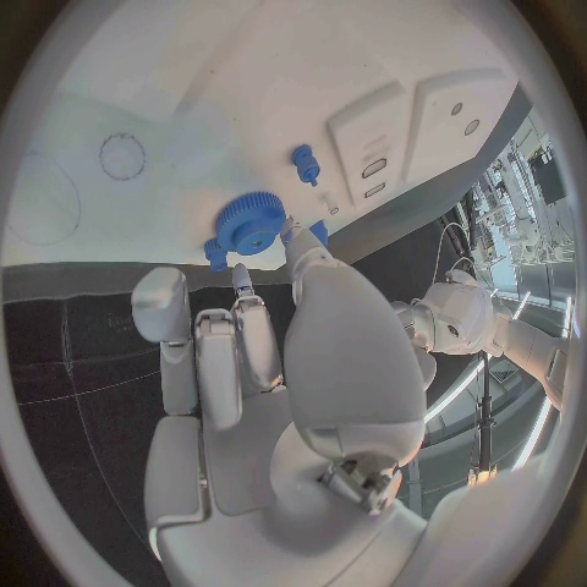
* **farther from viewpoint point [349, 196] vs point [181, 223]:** point [349, 196]
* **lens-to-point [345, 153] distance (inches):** 4
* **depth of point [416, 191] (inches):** 7
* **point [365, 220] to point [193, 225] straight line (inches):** 10
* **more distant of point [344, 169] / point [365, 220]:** point [365, 220]
